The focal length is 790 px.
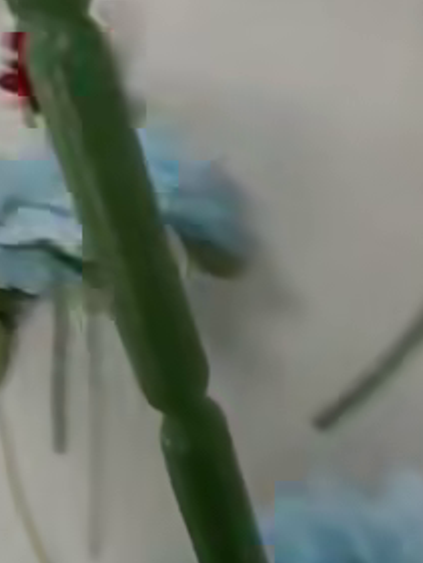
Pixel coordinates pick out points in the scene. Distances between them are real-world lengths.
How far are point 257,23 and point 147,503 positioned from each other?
303 millimetres

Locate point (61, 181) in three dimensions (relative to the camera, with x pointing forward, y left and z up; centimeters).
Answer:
(42.8, 7.9, 5.4)

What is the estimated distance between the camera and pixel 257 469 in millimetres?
432

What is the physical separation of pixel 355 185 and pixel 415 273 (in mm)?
59

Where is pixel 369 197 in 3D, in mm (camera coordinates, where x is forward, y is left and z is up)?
(382, -78, 42)

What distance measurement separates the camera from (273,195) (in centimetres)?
43.6

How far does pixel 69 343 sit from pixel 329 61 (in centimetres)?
29.8

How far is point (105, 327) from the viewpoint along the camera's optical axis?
1.844 ft

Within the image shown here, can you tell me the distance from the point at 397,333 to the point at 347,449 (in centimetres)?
6.4

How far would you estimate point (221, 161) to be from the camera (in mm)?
475

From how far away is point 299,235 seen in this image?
418mm

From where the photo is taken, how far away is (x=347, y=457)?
1.255ft

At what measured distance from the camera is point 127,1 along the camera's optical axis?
572mm

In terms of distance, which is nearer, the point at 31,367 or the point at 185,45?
the point at 185,45

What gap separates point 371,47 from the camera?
0.387 m

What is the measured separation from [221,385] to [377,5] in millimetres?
227

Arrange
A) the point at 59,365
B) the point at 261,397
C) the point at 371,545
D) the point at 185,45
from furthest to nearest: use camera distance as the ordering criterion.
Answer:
the point at 59,365 → the point at 185,45 → the point at 261,397 → the point at 371,545

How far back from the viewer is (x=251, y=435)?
1.436ft

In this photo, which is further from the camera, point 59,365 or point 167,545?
point 59,365

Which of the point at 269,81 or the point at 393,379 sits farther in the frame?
the point at 269,81

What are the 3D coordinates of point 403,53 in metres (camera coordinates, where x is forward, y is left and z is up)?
(0.370, -0.093, 0.111)

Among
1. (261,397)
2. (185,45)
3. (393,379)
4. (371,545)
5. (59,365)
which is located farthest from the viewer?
(59,365)

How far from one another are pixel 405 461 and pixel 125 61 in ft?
1.159
